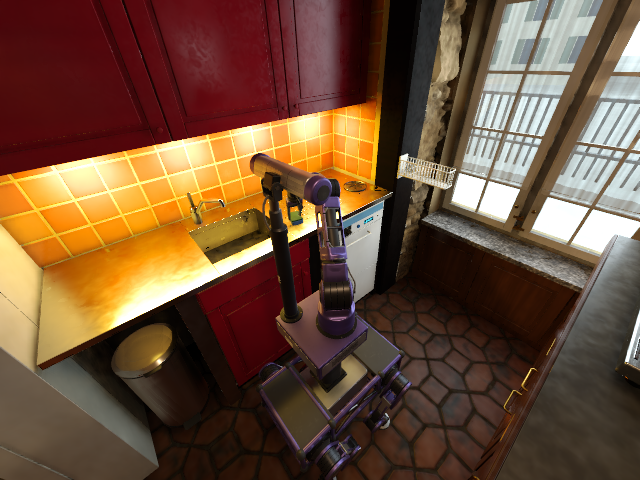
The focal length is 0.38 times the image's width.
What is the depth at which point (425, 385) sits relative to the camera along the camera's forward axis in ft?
5.415

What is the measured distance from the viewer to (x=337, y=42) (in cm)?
131.9

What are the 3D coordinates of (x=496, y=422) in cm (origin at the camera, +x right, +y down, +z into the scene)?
(99.5, 102.9, 147.4)

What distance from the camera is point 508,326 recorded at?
1.889 meters

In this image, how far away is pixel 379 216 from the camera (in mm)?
1756

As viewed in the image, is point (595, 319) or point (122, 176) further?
point (122, 176)

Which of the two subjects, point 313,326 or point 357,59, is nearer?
point 313,326

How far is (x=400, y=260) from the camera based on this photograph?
2.237 m

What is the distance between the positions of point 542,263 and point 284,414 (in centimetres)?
170.8

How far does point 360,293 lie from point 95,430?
1631 mm

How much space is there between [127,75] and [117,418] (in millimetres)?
1429

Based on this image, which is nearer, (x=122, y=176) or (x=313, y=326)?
(x=313, y=326)

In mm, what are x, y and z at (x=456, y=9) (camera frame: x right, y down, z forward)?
(705, -1190, 1349)

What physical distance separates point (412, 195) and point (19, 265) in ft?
6.814

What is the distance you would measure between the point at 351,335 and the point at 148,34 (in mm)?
1236

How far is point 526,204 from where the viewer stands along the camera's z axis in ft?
5.573

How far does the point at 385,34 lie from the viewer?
136.6 centimetres

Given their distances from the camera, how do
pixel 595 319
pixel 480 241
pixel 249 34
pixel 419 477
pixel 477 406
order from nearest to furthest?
pixel 595 319 → pixel 249 34 → pixel 419 477 → pixel 477 406 → pixel 480 241

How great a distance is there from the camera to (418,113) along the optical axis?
4.932ft

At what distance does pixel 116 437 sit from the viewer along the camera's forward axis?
111.3cm

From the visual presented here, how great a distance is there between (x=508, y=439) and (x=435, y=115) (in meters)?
1.653

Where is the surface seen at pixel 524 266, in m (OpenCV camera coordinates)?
(1.270, 0.165, 1.624)

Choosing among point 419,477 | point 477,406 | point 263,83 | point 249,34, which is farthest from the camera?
point 477,406
